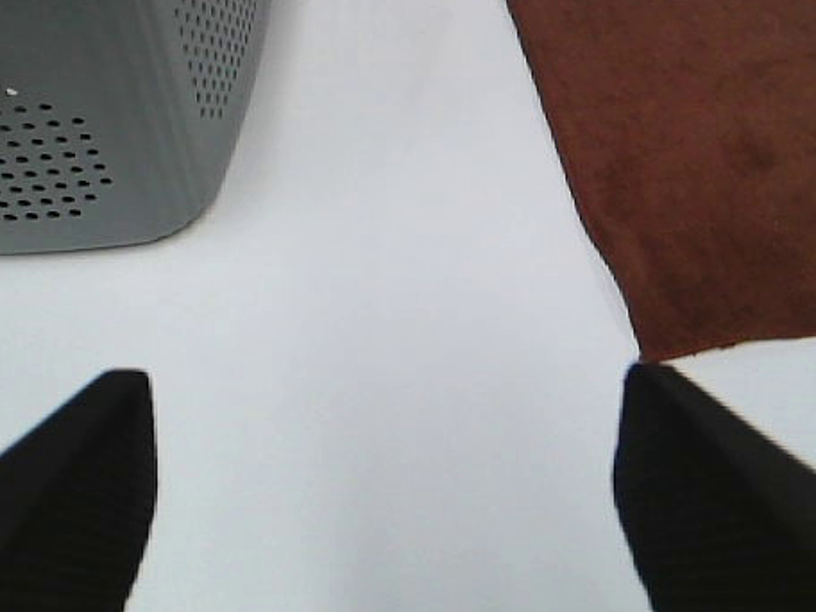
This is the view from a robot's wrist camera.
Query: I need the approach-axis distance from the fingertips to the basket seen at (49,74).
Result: around 235 mm
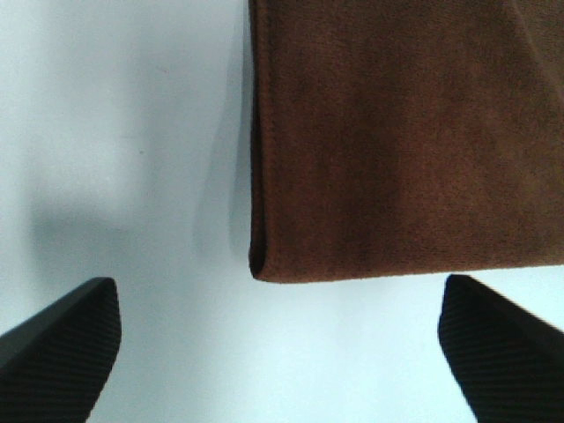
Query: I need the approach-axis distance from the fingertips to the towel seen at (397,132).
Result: around 83 mm
